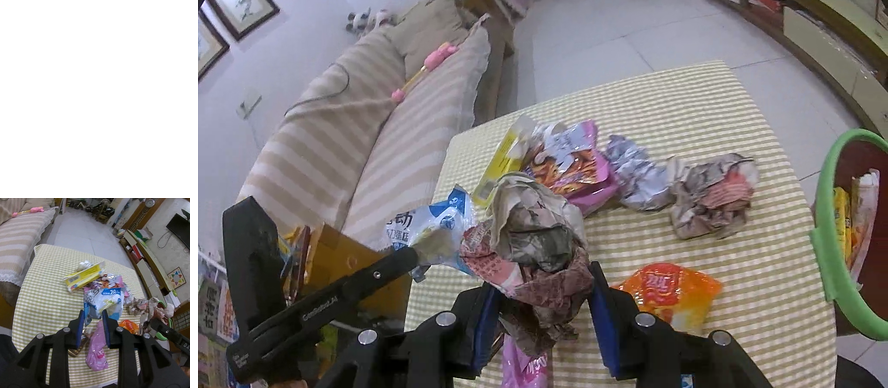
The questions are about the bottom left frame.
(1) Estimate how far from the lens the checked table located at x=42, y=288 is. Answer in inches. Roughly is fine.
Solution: 9 in
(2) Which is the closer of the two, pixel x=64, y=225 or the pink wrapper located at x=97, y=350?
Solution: the pink wrapper located at x=97, y=350
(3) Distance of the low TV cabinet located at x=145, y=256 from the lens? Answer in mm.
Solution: 1225 mm
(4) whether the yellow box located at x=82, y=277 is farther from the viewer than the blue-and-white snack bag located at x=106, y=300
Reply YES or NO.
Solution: YES
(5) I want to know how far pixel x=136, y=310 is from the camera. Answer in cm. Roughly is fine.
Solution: 32 cm
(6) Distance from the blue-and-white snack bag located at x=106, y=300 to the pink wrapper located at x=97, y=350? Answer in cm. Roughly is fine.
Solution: 15 cm
